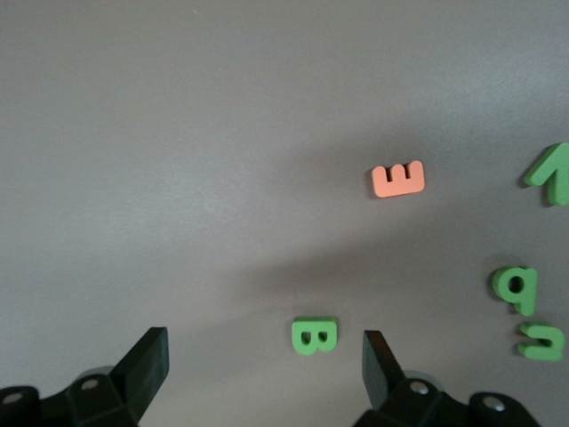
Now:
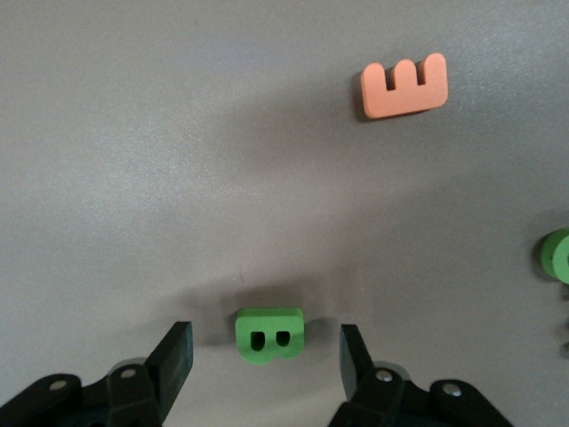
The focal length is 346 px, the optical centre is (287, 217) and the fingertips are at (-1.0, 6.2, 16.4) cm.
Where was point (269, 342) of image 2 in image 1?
[314, 339]
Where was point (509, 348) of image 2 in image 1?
[477, 348]
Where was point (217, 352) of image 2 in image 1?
[278, 346]
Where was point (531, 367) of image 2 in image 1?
[493, 362]
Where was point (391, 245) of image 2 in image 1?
[393, 276]
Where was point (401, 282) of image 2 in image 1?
[401, 300]
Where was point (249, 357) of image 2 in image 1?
[300, 349]
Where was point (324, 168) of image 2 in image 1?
[349, 227]
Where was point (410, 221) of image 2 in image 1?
[405, 261]
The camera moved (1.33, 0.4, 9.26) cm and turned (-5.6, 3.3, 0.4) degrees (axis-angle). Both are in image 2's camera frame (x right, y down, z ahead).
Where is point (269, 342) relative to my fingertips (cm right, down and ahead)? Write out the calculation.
Match in image 1: (314, 339)
Lens distortion: small
With the camera's turn undone = (314, 339) rotated by (5.6, -3.3, -0.4) degrees = (294, 302)
Shift in y = 302 - 342 = -40 px
Pixels from centre = 302 - 217 = 85 px
Depth = (focal length * move down - pixels from centre * move ahead) / shift = (346 * 0.4 - 85 * 9.26) / (-40) = (138.4 - 787.1) / (-40) = -648.7 / (-40) = 16.2 cm
Right of the camera = (x - centre x) * depth / focal length = (269 - 287) * 16.2 / 346 = -0.8 cm
Down from the camera = (y - centre y) * depth / focal length = (342 - 217) * 16.2 / 346 = 5.9 cm
From the fingertips = (right, down, depth) - fingertips = (-0.8, 5.9, 16.2) - (-1.0, 6.2, 16.4) = (0.2, -0.3, -0.2) cm
Would closing now pinch that exact spot? yes
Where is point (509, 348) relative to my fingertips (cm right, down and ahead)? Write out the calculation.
Match in image 1: (477, 348)
Lens distortion: small
With the camera's turn undone = (477, 348) rotated by (5.6, -3.3, -0.4) degrees = (447, 306)
Shift in x = 447 - 509 = -62 px
Pixels from centre = 447 - 287 = 160 px
Depth = (focal length * move right - pixels from centre * move ahead) / shift = (346 * 1.33 - 160 * 9.26) / (-62) = (460.18 - 1481.6) / (-62) = -1021.42 / (-62) = 16.5 cm
Right of the camera: about 10.8 cm
Down from the camera: about 6.3 cm
From the fingertips = (right, down, depth) - fingertips = (10.8, 6.3, 16.5) - (-1.0, 6.2, 16.4) = (11.8, 0.1, 0.1) cm
Would closing now pinch that exact spot? no
